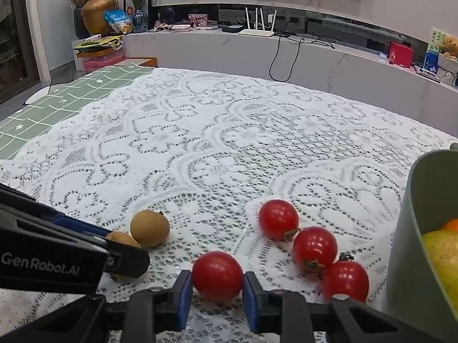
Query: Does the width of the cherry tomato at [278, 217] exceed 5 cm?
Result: No.
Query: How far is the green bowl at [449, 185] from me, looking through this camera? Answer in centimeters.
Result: It's about 15.9 cm away.
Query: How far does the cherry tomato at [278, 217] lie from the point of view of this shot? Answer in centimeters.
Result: It's 19.4 cm away.
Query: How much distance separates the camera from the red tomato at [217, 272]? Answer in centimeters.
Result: I'd say 13.4 cm.
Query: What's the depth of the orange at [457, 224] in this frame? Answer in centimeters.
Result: The camera is 15.5 cm from the orange at [457, 224].
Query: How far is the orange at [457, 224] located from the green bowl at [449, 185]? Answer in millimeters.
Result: About 30 mm.
